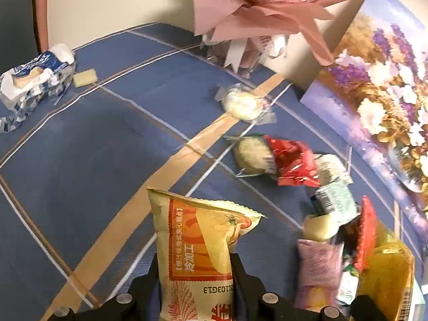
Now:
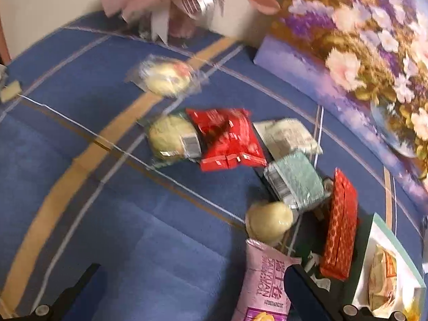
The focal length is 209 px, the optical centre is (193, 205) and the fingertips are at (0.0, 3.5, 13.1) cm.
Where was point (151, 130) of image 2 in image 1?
[240, 147]
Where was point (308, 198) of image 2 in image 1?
[345, 215]
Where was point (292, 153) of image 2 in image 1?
[336, 181]
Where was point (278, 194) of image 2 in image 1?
[325, 209]
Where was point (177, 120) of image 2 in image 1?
[258, 142]
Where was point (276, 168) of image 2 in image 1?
[325, 190]
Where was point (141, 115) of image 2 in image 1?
[225, 132]
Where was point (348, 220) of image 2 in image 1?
[370, 235]
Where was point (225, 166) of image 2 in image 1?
[292, 184]
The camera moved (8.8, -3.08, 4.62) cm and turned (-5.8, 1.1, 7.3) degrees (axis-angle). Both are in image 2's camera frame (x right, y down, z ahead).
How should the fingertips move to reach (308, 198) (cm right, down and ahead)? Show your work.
Same point in image 1: (345, 215)
Lens distortion: too large to triangulate
Depth ~ 19.2 cm
Right of the camera ~ 11.8 cm
Down from the camera ~ -0.8 cm
From the fingertips = (right, down, depth) - fingertips = (11.8, -0.8, 19.2) - (0.0, 3.5, 13.1) = (11.8, -4.3, 6.1) cm
Is that point where the fingertips would close? no
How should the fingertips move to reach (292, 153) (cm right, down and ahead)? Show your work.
Same point in image 1: (336, 181)
Lens distortion: too large to triangulate
Depth ~ 20.4 cm
Right of the camera ~ 10.7 cm
Down from the camera ~ -5.6 cm
From the fingertips = (right, down, depth) - fingertips = (10.7, -5.6, 20.4) - (0.0, 3.5, 13.1) = (10.7, -9.1, 7.3) cm
Is that point where the fingertips would close? no
